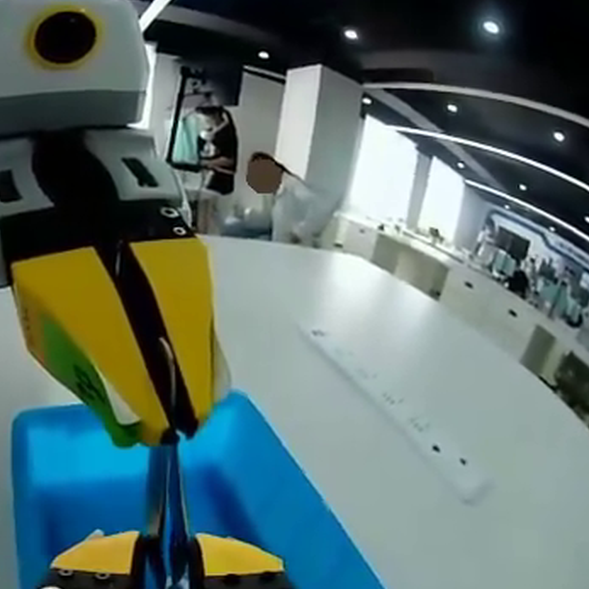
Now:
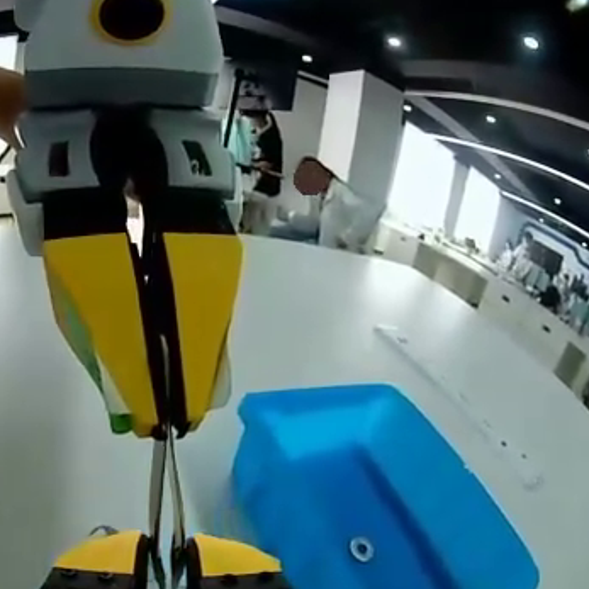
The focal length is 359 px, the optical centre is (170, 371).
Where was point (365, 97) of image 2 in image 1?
[323, 92]
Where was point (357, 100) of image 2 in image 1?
[314, 95]
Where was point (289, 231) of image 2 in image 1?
[241, 228]
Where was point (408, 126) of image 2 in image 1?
[368, 119]
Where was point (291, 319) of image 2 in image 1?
hidden
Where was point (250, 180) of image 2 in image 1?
[202, 179]
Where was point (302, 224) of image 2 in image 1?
[256, 221]
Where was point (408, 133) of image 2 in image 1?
[368, 126]
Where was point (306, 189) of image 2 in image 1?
[260, 186]
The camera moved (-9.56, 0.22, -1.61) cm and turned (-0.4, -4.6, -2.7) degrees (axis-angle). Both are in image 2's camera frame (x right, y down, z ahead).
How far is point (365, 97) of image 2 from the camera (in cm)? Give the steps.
Same point in image 1: (323, 92)
Lens distortion: too large to triangulate
Depth ≈ 248.6 cm
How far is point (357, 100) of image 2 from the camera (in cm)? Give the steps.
Same point in image 1: (314, 95)
Lens distortion: too large to triangulate
Depth ≈ 254.9 cm
